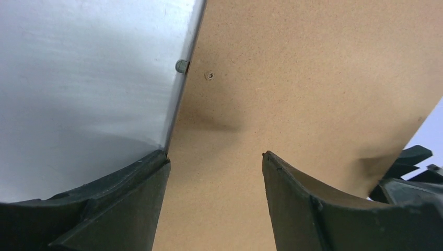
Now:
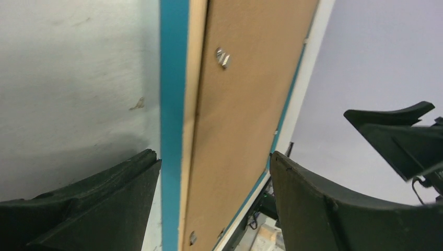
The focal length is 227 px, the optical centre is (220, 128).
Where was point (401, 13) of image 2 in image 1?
out of view
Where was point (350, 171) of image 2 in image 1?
hidden
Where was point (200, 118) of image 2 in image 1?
moved
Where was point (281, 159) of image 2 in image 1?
on the gripper
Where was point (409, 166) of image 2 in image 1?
out of view
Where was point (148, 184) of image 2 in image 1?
on the gripper
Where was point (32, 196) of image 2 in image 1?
on the gripper
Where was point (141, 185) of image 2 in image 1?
on the gripper
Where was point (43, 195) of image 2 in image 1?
on the gripper
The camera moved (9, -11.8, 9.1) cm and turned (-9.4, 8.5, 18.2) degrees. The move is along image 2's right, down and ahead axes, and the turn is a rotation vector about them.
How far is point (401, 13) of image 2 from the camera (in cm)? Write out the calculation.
In image 1: out of view, so can't triangulate
Estimated depth ≈ 56.3 cm
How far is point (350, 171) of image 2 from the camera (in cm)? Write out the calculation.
In image 1: hidden, so can't triangulate
Estimated depth ≈ 79.7 cm
